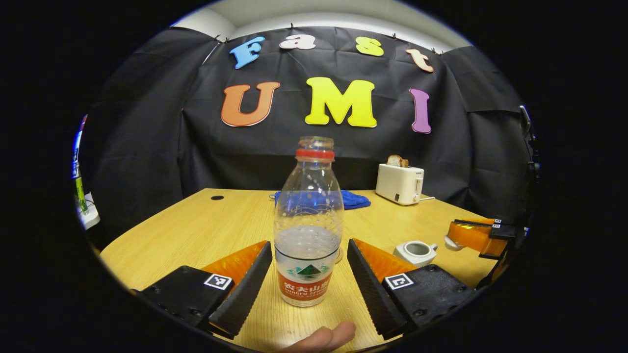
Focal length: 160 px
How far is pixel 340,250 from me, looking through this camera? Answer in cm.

~25.6 centimetres.

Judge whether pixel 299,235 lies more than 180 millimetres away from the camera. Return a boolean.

False

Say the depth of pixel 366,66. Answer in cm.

~60.1 centimetres.

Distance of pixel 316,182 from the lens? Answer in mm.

~113 millimetres.

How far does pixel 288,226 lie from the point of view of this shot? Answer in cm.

~11.2 centimetres.

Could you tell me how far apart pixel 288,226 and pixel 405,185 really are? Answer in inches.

~20.5 inches.

